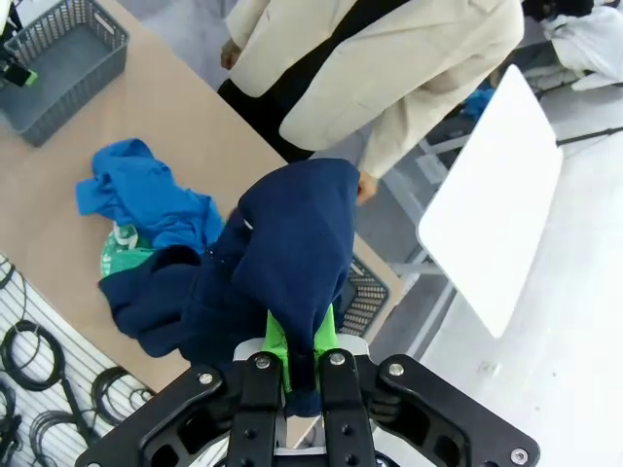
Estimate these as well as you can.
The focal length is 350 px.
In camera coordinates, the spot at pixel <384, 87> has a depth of 66.7 centimetres.
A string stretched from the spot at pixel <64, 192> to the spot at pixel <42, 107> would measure 21.1 centimetres.
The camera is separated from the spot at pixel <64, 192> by 60.9 centimetres.
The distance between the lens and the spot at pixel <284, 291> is 12.7 centimetres.
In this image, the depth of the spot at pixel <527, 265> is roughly 128.3 centimetres.
